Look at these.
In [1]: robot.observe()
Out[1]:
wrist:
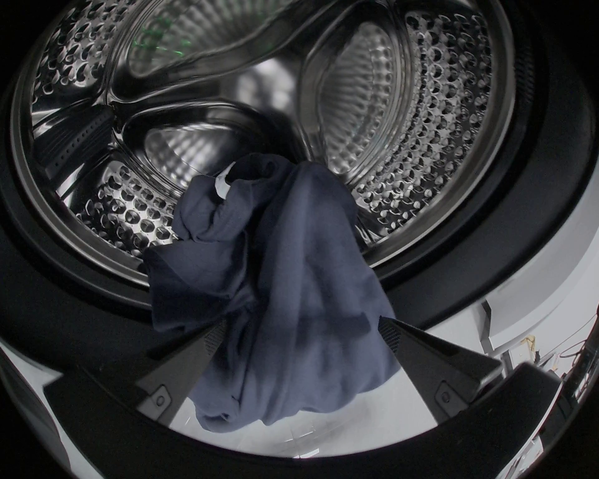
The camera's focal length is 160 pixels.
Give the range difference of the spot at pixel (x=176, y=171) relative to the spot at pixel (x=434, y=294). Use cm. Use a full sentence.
From the viewpoint, the spot at pixel (x=176, y=171) is farther than the spot at pixel (x=434, y=294) by approximately 11.0 centimetres.

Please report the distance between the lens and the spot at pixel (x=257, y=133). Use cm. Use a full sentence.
By my estimate, the spot at pixel (x=257, y=133) is 21.6 centimetres from the camera.

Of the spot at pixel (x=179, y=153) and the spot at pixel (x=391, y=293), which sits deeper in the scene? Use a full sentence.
When the spot at pixel (x=179, y=153) and the spot at pixel (x=391, y=293) are compared by camera distance, the farther is the spot at pixel (x=179, y=153).

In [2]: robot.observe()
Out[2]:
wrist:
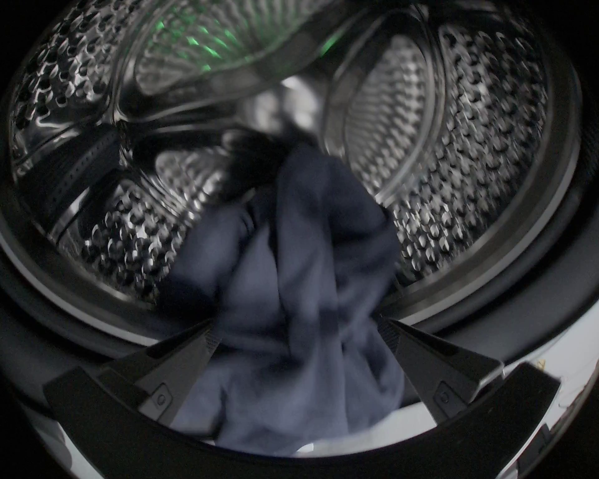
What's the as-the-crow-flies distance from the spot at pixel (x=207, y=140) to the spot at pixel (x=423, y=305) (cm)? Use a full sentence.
The distance of the spot at pixel (x=207, y=140) from the spot at pixel (x=423, y=305) is about 30.3 centimetres.

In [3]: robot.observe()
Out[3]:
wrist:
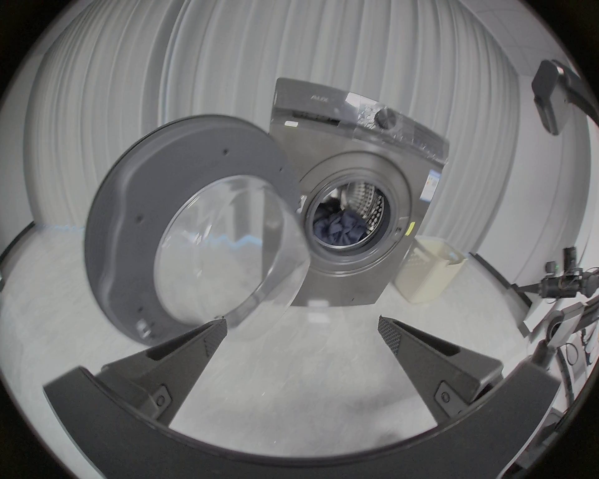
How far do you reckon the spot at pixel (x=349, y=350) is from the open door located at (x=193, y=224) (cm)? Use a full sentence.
As the crow flies, the spot at pixel (x=349, y=350) to the open door located at (x=193, y=224) is 72.7 centimetres.

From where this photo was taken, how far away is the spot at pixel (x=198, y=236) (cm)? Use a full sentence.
From the viewpoint of this photo, the spot at pixel (x=198, y=236) is 18.5 centimetres away.

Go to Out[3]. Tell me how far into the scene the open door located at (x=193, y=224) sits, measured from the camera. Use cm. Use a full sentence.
The camera's distance to the open door located at (x=193, y=224) comes out to 17.4 centimetres.

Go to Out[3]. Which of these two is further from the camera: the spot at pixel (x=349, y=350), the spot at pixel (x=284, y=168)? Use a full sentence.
Of the spot at pixel (x=349, y=350) and the spot at pixel (x=284, y=168), the one farther from the camera is the spot at pixel (x=349, y=350).

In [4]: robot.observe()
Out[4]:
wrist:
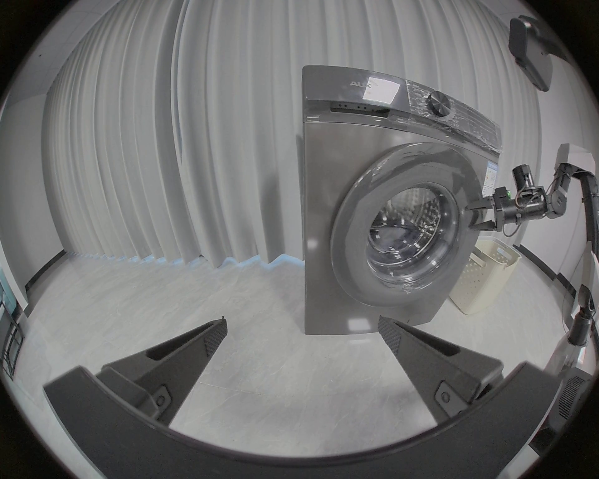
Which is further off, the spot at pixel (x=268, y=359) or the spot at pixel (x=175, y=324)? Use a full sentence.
Between the spot at pixel (x=268, y=359) and the spot at pixel (x=175, y=324), the greater distance from the camera belongs to the spot at pixel (x=175, y=324).

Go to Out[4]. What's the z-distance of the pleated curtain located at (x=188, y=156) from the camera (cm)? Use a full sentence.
The range from the camera to the pleated curtain located at (x=188, y=156) is 68.7 centimetres.

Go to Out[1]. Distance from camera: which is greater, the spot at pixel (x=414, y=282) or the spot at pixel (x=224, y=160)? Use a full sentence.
Of the spot at pixel (x=414, y=282) and the spot at pixel (x=224, y=160), the camera is farther from the spot at pixel (x=224, y=160).

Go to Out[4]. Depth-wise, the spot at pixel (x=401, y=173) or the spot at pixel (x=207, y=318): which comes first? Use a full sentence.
For the spot at pixel (x=401, y=173) versus the spot at pixel (x=207, y=318), closer to the camera is the spot at pixel (x=401, y=173).

